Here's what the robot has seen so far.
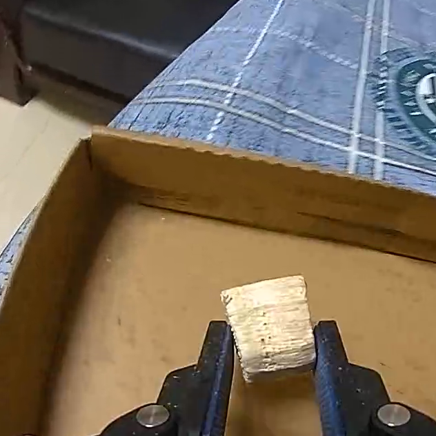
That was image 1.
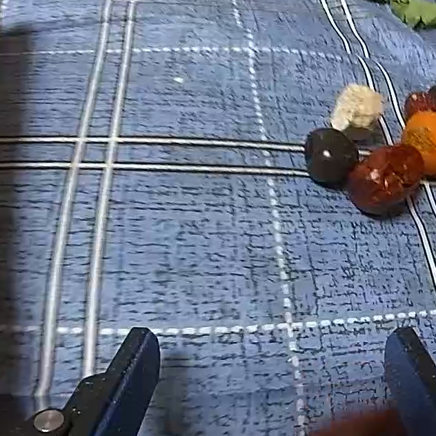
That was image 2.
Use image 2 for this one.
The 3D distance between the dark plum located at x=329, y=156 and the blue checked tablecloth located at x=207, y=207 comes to 5.7 centimeters.
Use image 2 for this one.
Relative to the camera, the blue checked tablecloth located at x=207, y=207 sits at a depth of 17.0 centimeters.
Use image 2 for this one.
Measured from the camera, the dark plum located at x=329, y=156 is 18.2 centimeters away.
